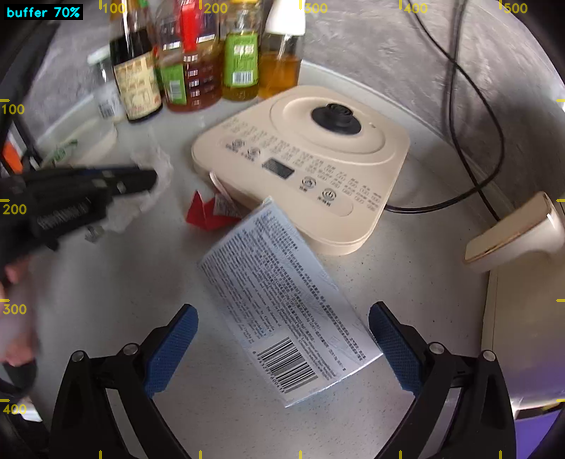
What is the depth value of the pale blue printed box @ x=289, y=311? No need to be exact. About 10 centimeters
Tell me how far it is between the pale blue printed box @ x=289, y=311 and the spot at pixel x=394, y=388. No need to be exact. About 11 centimeters
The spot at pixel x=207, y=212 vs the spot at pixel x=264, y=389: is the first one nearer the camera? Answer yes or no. No
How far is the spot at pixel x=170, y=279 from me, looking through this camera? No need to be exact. About 13 centimeters
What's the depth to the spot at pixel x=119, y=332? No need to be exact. About 11 centimeters
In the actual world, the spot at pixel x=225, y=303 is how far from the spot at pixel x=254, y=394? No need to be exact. About 6 centimeters
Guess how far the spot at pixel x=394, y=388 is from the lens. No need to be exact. About 11 centimeters
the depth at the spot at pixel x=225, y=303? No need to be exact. About 11 centimeters
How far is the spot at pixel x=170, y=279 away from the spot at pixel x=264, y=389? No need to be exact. About 10 centimeters
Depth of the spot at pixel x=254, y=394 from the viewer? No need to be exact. About 11 centimeters
